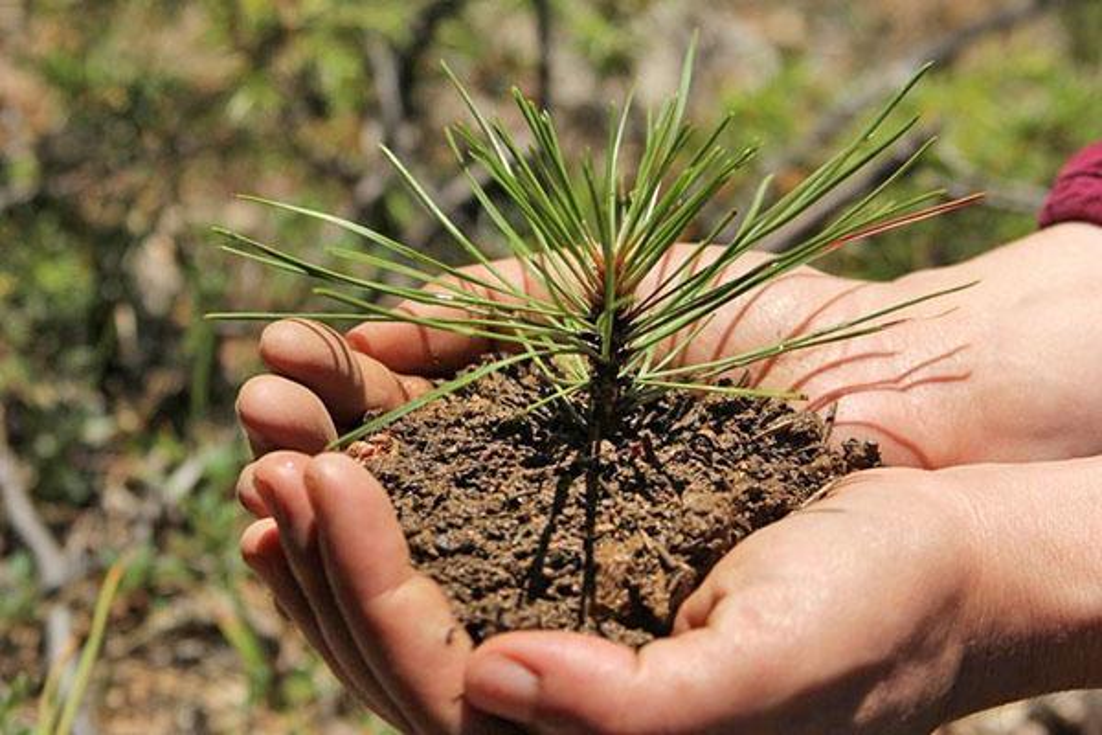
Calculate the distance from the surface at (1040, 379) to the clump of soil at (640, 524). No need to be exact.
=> about 132mm
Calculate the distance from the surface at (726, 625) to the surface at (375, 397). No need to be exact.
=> about 107mm
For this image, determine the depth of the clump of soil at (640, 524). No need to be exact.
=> about 360mm
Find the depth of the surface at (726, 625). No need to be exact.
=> about 333mm
